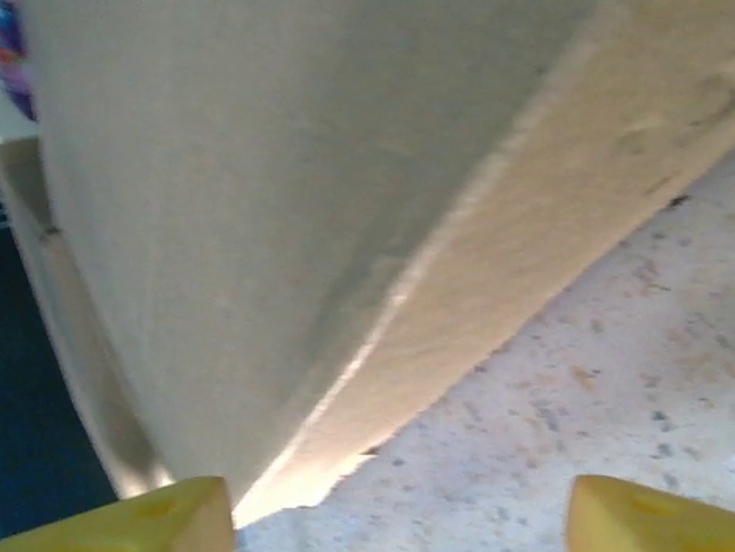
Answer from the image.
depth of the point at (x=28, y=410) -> 764mm
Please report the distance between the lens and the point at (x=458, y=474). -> 171mm
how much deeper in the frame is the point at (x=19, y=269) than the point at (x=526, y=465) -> 667mm
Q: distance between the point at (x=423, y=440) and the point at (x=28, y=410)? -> 736mm
